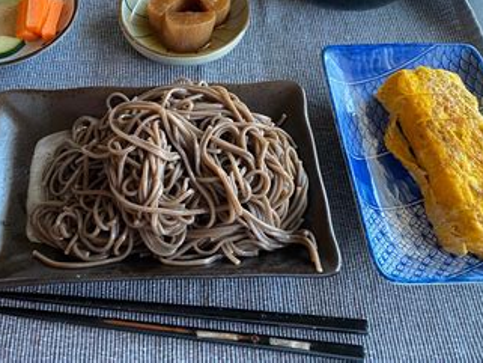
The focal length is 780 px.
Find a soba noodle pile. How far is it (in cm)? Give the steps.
Position in the image: (173, 183)
Opposite edges: (44, 192), (306, 173)
Size in pixels = √((306 - 44)² + (192 - 173)²) = 263 px
Real size ≈ 15.0 cm
Depth = focal length × real size / size in pixels = 780 × 15.0 / 263 = 44.5 cm
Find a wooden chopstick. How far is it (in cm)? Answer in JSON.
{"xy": [197, 312], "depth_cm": 41.9}
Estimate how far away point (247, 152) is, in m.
0.45
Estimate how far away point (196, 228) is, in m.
0.43
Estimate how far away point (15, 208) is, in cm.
44.7
